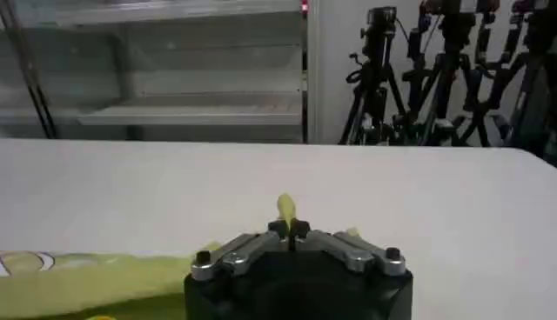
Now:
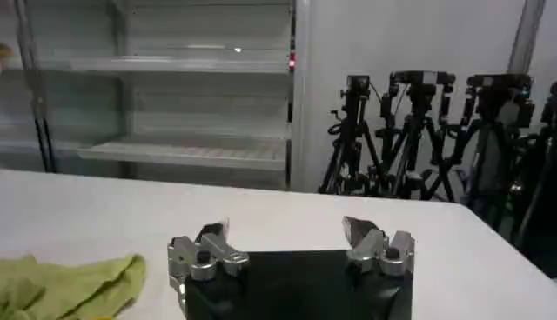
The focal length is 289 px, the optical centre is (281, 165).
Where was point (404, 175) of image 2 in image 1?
[433, 123]
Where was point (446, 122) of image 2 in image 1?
[483, 59]
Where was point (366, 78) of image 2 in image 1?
[393, 10]
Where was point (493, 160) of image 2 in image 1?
[540, 100]
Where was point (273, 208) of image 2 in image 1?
[295, 165]
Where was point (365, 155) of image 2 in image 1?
[390, 102]
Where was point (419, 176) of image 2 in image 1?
[451, 124]
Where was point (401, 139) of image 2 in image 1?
[431, 82]
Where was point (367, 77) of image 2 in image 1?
[393, 9]
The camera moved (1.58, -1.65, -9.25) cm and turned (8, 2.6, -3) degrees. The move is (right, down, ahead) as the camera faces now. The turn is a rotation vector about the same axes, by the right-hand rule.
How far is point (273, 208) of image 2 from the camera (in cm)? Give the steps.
Same point in image 1: (295, 165)
Lens distortion: small
Corrected for the turn = (295, 165) rotated by (-8, -2.6, 3) degrees = (281, 206)
Shift in x = 281 - 273 = 8 px, too small to triangulate
Estimated depth ~ 57.9 cm
